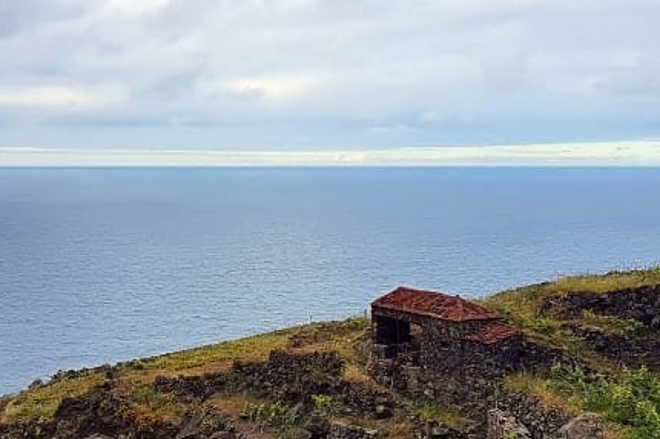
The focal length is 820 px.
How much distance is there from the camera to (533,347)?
2003 cm

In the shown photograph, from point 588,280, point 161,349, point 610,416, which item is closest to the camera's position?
point 610,416

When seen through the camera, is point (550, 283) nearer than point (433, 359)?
No

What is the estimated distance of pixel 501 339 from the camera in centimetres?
1995

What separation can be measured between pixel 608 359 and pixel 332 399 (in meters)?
6.74

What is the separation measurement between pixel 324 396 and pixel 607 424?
7.05 metres

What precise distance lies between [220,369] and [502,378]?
975 centimetres

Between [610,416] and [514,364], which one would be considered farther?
[514,364]

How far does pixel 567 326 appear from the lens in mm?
21810

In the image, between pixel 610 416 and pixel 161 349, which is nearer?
pixel 610 416

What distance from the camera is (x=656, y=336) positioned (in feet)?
70.1

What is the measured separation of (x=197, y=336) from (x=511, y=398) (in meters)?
52.8

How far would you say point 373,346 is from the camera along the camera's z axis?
22.6 metres

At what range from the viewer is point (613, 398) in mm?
17577

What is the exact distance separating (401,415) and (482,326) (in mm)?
2979

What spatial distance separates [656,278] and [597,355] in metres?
5.05

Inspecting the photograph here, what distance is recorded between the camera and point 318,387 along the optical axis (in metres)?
21.7

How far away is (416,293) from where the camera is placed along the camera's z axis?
22412 millimetres

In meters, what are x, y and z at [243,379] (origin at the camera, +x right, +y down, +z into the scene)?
(-2.58, 4.74, 23.84)

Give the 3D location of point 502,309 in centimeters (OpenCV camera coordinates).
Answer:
(478, 254, 2346)

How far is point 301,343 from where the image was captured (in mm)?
26935

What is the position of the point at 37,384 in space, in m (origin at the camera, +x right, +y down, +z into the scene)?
(-11.53, 6.53, 31.12)

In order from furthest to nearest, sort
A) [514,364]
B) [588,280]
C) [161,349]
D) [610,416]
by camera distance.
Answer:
[161,349]
[588,280]
[514,364]
[610,416]
